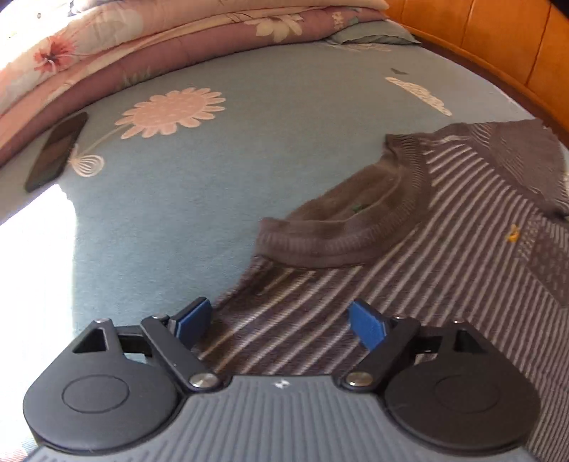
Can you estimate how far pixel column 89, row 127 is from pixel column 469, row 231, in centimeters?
I'd say 49.1 cm.
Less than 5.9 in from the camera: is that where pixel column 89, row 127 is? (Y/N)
N.
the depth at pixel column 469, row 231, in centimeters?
Roughly 19.4 cm.
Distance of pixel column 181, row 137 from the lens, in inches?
Looks like 10.2 in.
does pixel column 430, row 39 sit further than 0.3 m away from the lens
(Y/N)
Y.
